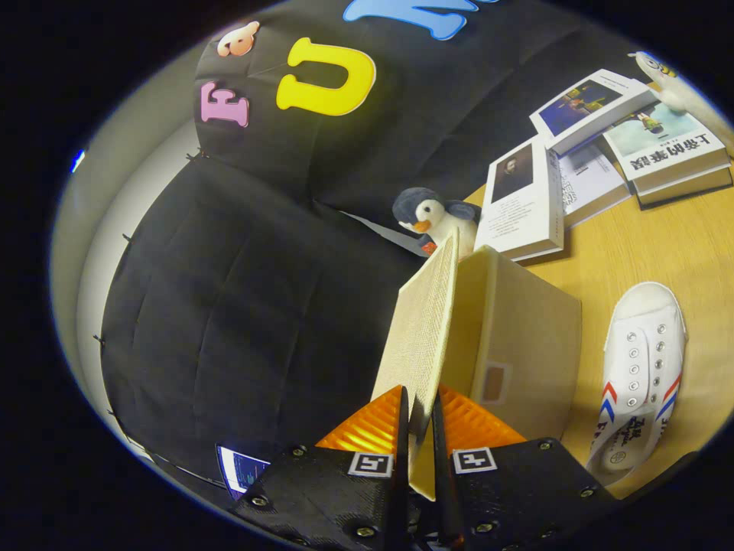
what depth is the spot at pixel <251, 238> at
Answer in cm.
97.5 cm
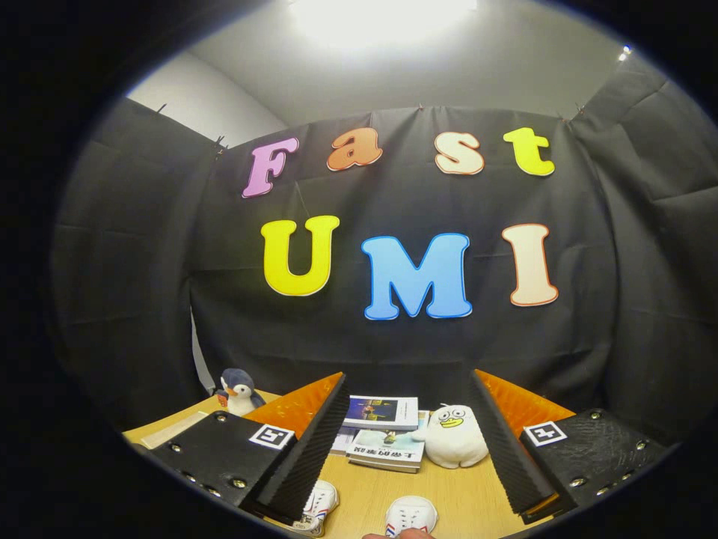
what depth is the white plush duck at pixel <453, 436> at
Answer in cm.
34.0 cm
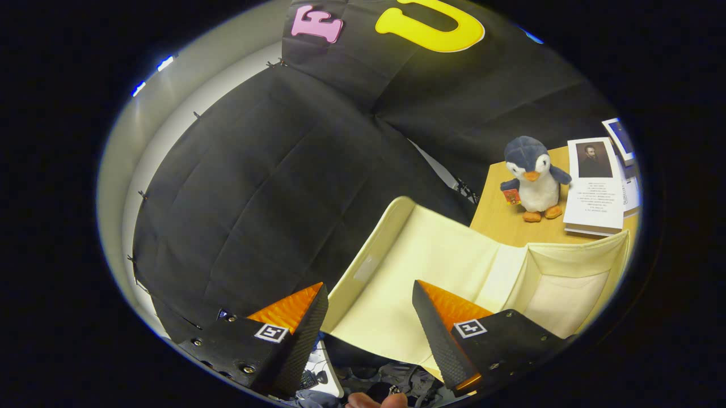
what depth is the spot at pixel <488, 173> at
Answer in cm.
63.2 cm
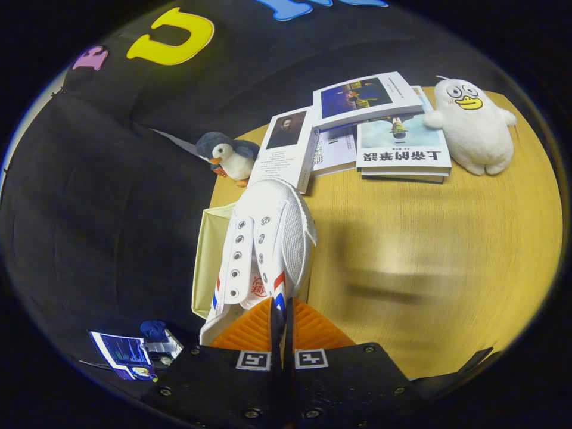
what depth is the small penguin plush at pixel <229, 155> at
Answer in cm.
49.4 cm
